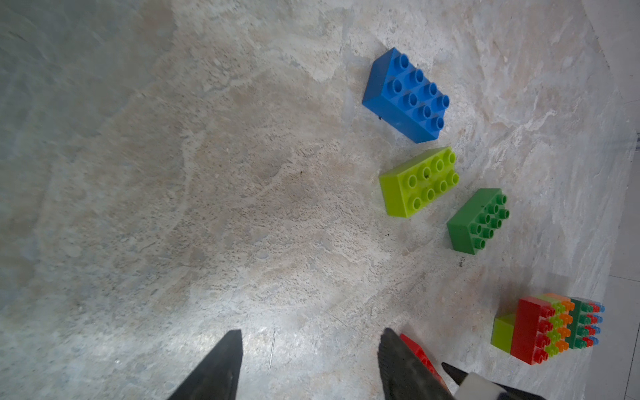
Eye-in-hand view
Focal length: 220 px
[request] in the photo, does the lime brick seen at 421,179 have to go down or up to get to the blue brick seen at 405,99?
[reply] up
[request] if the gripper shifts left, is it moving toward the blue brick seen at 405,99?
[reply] no
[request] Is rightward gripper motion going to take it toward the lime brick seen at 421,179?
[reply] yes
